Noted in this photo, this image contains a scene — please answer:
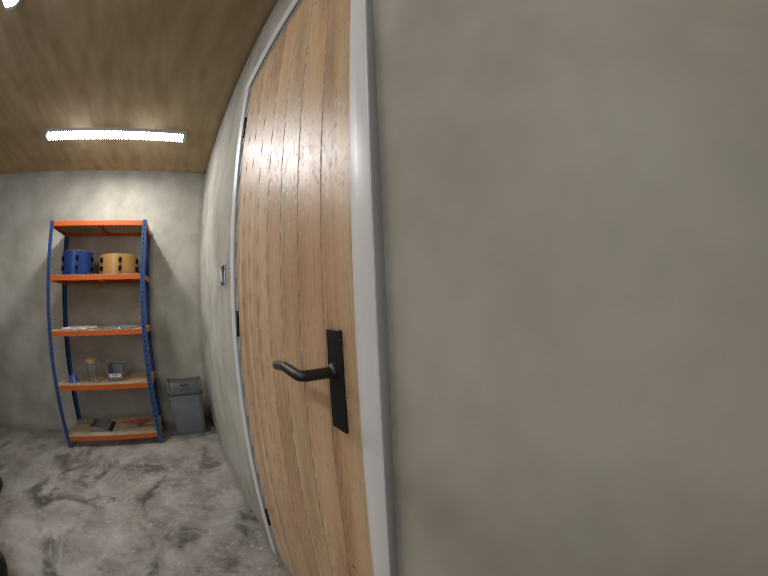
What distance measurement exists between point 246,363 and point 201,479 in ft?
4.404

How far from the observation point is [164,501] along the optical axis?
1.197 m

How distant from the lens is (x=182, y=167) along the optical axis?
94.34 inches

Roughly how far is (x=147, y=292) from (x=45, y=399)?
1.546m

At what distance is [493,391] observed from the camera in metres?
0.228

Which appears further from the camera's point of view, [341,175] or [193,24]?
[193,24]

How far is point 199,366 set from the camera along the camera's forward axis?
2558 millimetres

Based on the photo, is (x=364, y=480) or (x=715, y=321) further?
(x=364, y=480)

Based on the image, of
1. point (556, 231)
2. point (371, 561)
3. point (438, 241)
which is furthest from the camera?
point (371, 561)

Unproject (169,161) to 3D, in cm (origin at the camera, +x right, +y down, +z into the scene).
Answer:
(-191.8, -113.1, 222.0)

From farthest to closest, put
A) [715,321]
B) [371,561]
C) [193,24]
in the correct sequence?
[193,24], [371,561], [715,321]

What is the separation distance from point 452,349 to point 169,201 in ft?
10.273

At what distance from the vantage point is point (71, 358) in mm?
1777

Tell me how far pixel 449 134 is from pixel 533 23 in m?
0.130

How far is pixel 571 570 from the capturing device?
5.79 inches

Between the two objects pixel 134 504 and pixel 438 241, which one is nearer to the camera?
pixel 438 241

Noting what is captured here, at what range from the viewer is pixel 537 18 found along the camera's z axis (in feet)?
0.551

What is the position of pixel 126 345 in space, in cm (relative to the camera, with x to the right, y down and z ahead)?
(-230.2, 51.4, 214.1)

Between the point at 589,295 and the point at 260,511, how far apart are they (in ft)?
5.055

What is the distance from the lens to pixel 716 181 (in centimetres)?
9.6

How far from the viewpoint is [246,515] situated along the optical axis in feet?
4.090

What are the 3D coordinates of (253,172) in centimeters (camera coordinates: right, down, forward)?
(-39.1, -34.6, 85.0)

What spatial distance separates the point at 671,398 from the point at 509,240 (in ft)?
0.512
